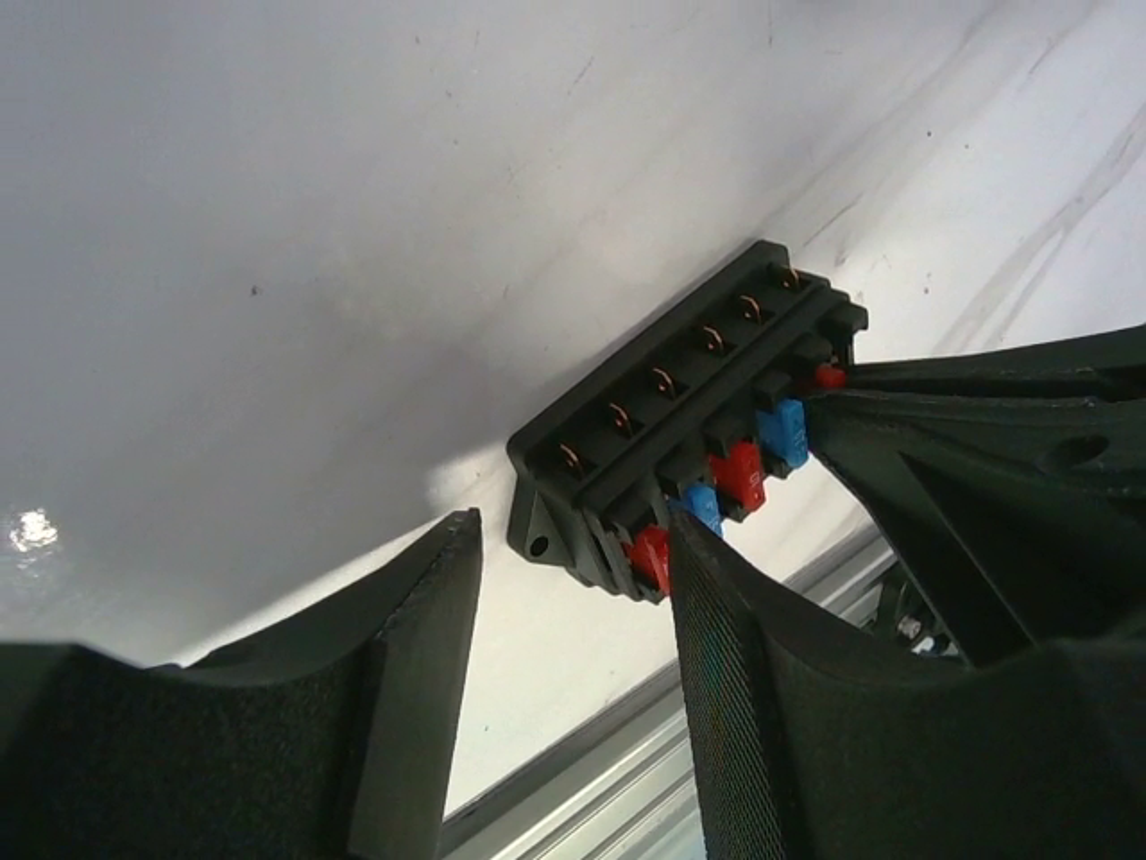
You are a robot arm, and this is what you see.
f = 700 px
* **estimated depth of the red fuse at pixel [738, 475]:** 16 centimeters
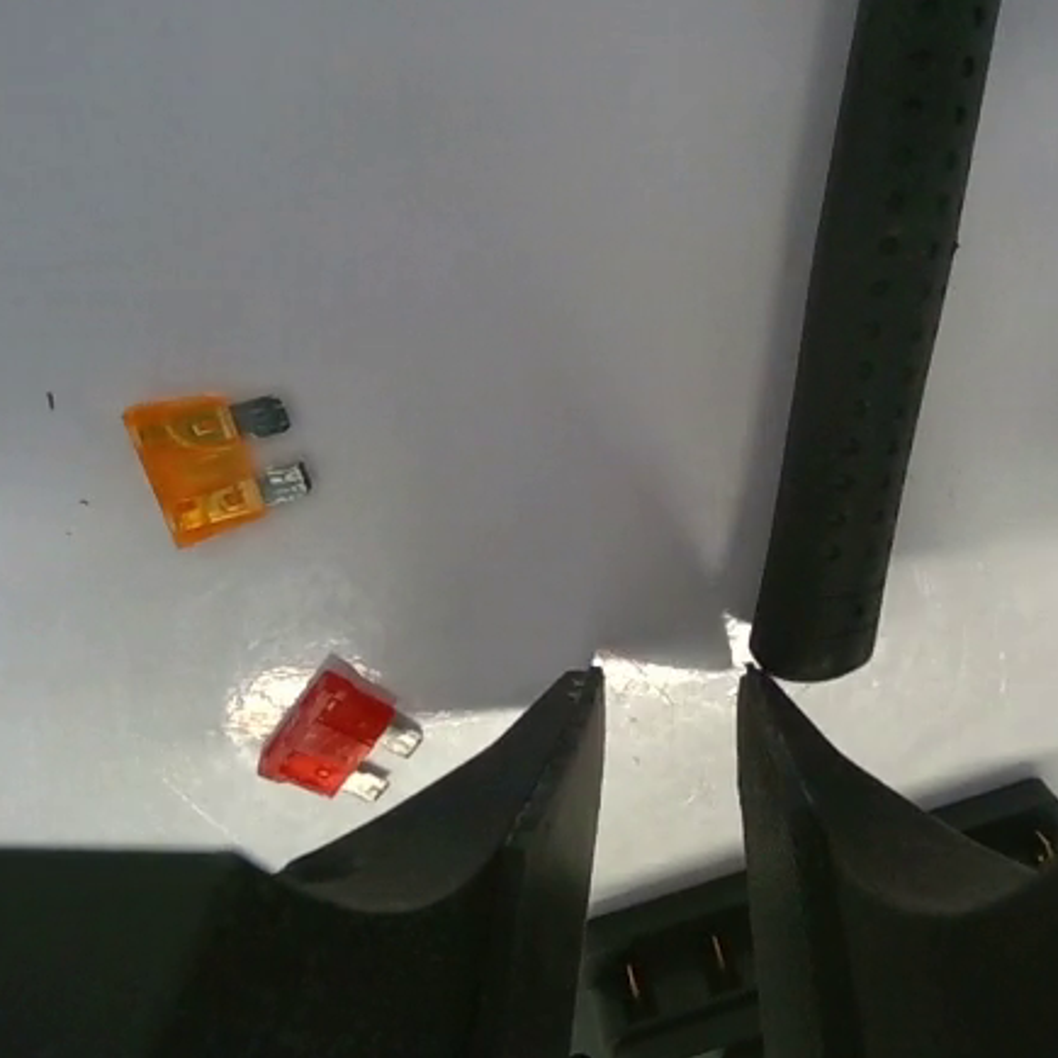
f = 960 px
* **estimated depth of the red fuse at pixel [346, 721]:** 14 centimeters
